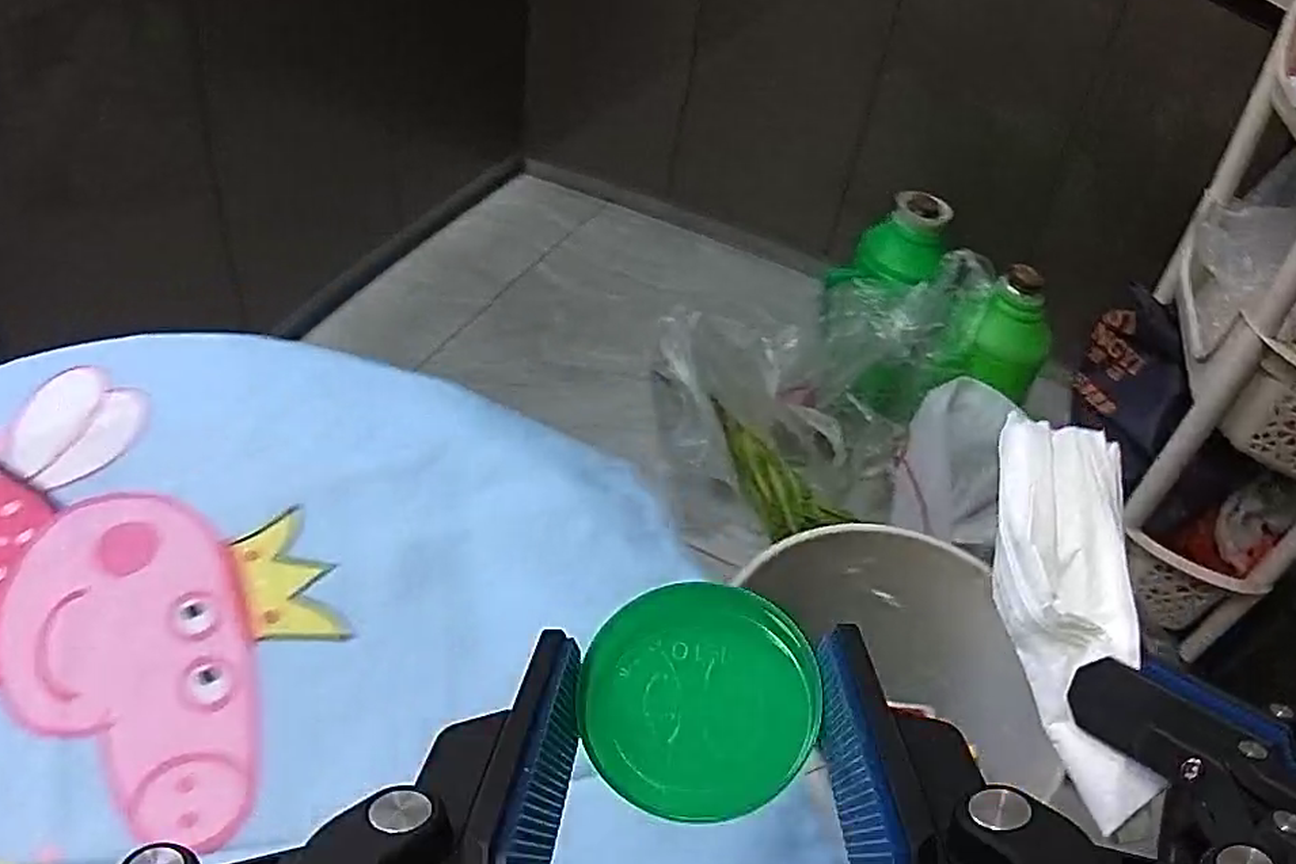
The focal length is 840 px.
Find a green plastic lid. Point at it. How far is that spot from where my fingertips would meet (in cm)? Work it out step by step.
Where the fingertips would meet: at (702, 674), depth ≈ 13.1 cm
Green plastic lid: at (696, 686), depth ≈ 12.3 cm
Forward = object depth - fingertip depth = 12.3 - 13.1 = -0.8 cm
Right of the fingertips ≈ -0.1 cm
Down from the fingertips ≈ 0.0 cm
Straight-line distance = √(forward² + right² + down²) = √((-0.8)² + (-0.1)² + 0.0²) = 0.8 cm
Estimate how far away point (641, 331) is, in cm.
127.9
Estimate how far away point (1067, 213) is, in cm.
115.1
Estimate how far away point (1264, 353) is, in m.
0.650
